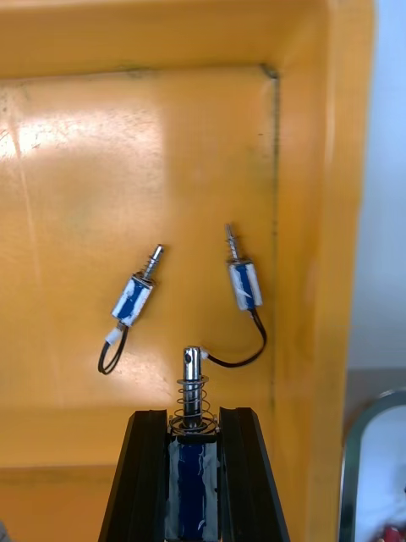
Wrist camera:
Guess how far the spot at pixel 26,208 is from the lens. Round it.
About 21 cm.
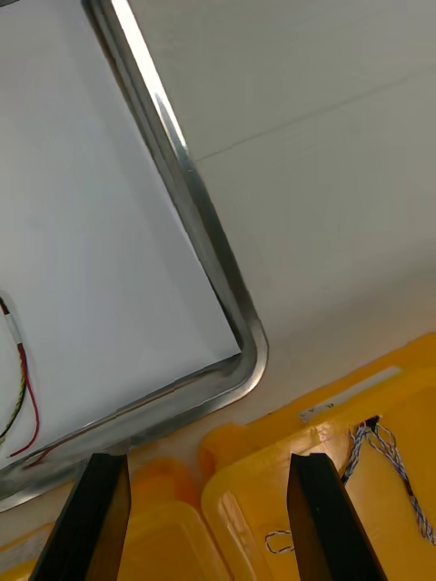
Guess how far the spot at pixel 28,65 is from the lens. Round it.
About 25 cm.
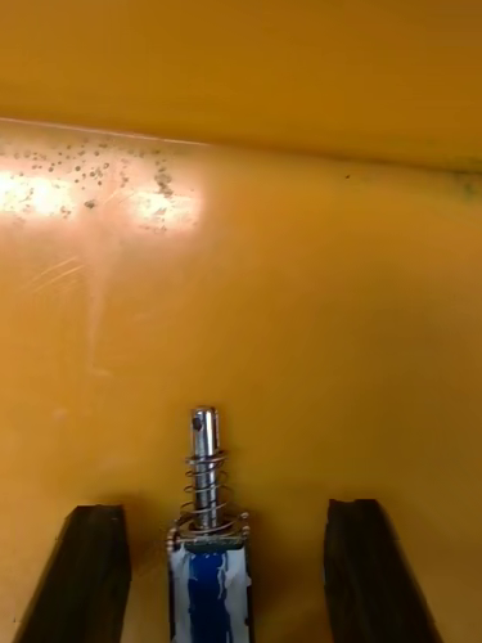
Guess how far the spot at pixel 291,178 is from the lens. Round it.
About 10 cm.
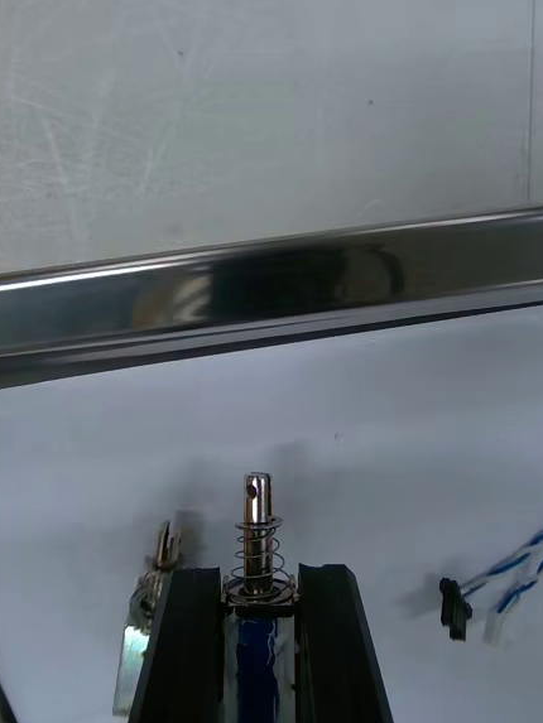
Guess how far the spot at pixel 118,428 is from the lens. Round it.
About 11 cm.
